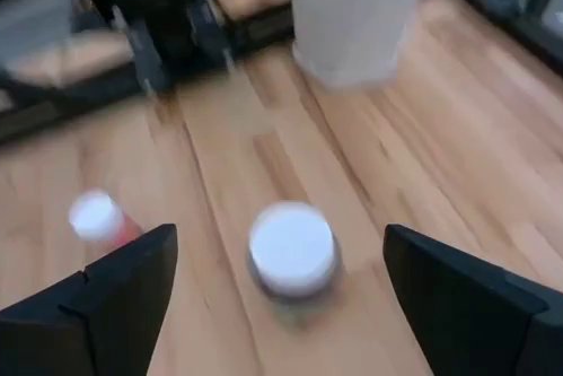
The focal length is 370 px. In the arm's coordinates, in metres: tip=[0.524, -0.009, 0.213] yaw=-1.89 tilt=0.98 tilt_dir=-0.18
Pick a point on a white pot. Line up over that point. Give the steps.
White pot: at (354, 26)
Going straight down, the gripper lands at: (318, 356)
Offset right in the picture: about 0.066 m
Offset up in the picture: about 0.271 m
Picture right, in the arm's axes = (cos(yaw), sin(yaw)) = (cos(-1.89), sin(-1.89)) = (-0.314, -0.949)
Picture up, in the arm's axes = (-sin(yaw), cos(yaw)) = (0.949, -0.314)
Move = offset right * picture right + offset up * picture up = 0.066 * (-0.314, -0.949) + 0.271 * (0.949, -0.314) = (0.236, -0.148) m
Goal = tip + move = (0.524, -0.009) + (0.236, -0.148) = (0.760, -0.157) m
Length of the move = sqrt(0.236^2 + (-0.148)^2) = 0.279 m
Lined up before the move (within 0.02 m)? 0.279 >= 0.02, so no
